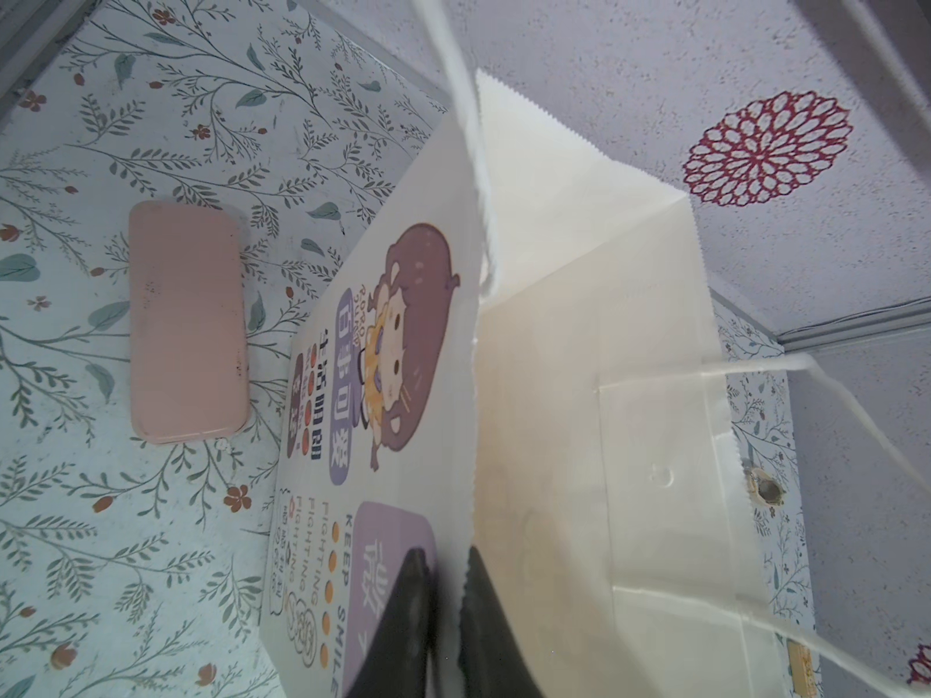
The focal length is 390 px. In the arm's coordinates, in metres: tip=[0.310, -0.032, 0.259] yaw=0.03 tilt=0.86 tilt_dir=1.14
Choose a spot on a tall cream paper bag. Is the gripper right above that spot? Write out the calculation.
Tall cream paper bag: pixel (585, 362)
Where the gripper would land: (292, 500)
Gap right in the picture ≈ 0.096 m
Gap up in the picture ≈ 0.067 m
Picture right, in the arm's axes = (cos(yaw), sin(yaw)) = (cos(0.03), sin(0.03)) = (1.000, 0.030)
Picture up, in the arm's axes = (-sin(yaw), cos(yaw)) = (-0.030, 1.000)
Move = gap right * picture right + gap up * picture up = 0.096 * (1.000, 0.030) + 0.067 * (-0.030, 1.000) = (0.094, 0.070) m
Target = tip + move = (0.310, -0.032) + (0.094, 0.070) = (0.404, 0.038) m
Length of the move = sqrt(0.094^2 + 0.070^2) = 0.117 m
Lined up (within 0.02 m)? 0.117 >= 0.02, so no
